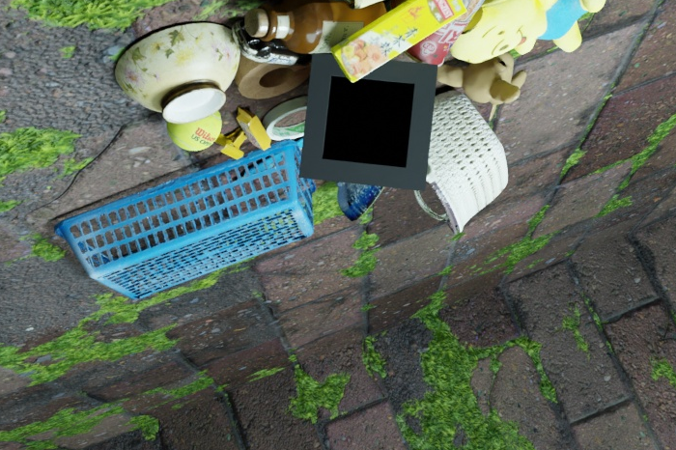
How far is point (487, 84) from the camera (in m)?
1.218
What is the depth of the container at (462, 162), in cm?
138.6
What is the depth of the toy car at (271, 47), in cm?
99.2
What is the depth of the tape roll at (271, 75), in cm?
106.0
